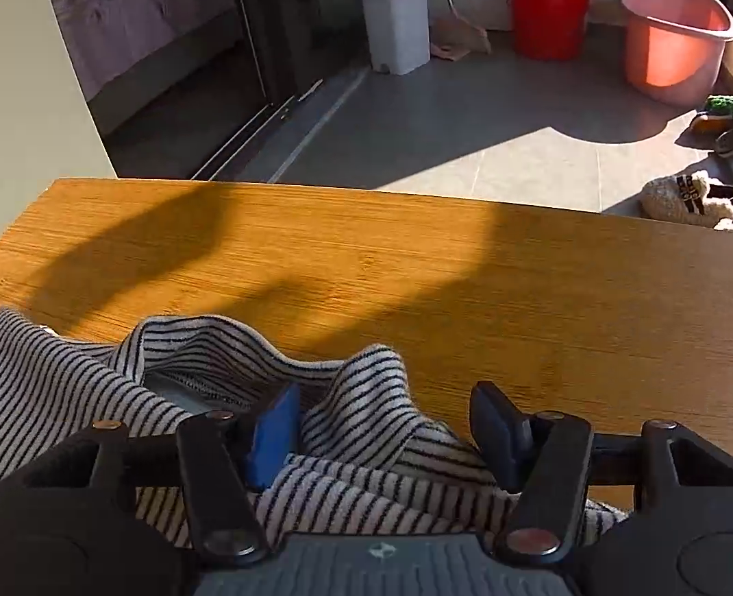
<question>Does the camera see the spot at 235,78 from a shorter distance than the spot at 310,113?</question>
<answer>No</answer>
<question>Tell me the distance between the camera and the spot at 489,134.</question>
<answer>1.32 metres</answer>
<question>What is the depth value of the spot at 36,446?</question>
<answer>0.13 metres</answer>
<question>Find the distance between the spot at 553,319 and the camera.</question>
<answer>0.19 metres</answer>
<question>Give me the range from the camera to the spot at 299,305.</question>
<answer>0.22 metres</answer>
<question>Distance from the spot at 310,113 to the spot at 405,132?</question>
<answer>0.33 metres</answer>
